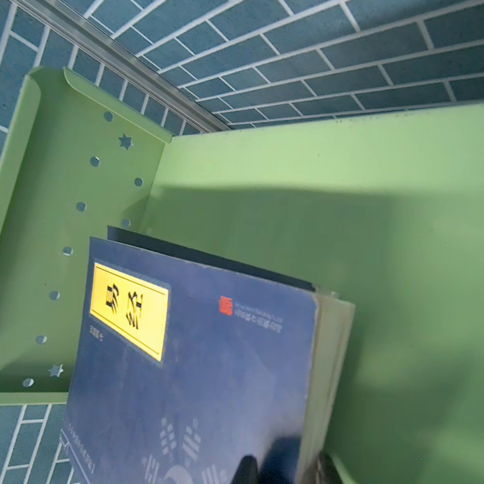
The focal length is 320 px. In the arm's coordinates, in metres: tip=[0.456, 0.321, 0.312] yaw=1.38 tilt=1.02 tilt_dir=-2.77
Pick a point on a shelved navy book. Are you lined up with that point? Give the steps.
Shelved navy book: at (212, 343)
Going straight down, the gripper lands at: (320, 463)
Offset right in the image ≈ -0.019 m
Offset up in the image ≈ 0.036 m
Image right, in the arm's axes = (cos(yaw), sin(yaw)) = (cos(1.38), sin(1.38)) = (0.190, 0.982)
Image up, in the arm's axes = (-sin(yaw), cos(yaw)) = (-0.982, 0.190)
Move = offset right × image right + offset up × image up = -0.019 × (0.190, 0.982) + 0.036 × (-0.982, 0.190) = (-0.039, -0.012) m
Goal = tip + move = (0.456, 0.321) + (-0.039, -0.012) = (0.417, 0.309) m
Length of the move = √((-0.039)² + (-0.012)²) = 0.041 m
Lined up (within 0.02 m)? 0.041 ≥ 0.02, so no
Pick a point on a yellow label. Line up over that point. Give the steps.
Yellow label: at (130, 302)
Going straight down, the gripper lands at: (320, 463)
Offset right in the image ≈ -0.085 m
Offset up in the image ≈ 0.063 m
Image right, in the arm's axes = (cos(yaw), sin(yaw)) = (cos(1.38), sin(1.38)) = (0.190, 0.982)
Image up, in the arm's axes = (-sin(yaw), cos(yaw)) = (-0.982, 0.190)
Move = offset right × image right + offset up × image up = -0.085 × (0.190, 0.982) + 0.063 × (-0.982, 0.190) = (-0.078, -0.072) m
Goal = tip + move = (0.456, 0.321) + (-0.078, -0.072) = (0.378, 0.249) m
Length of the move = √((-0.078)² + (-0.072)²) = 0.106 m
Lined up before the move (within 0.02 m)? 0.106 ≥ 0.02, so no
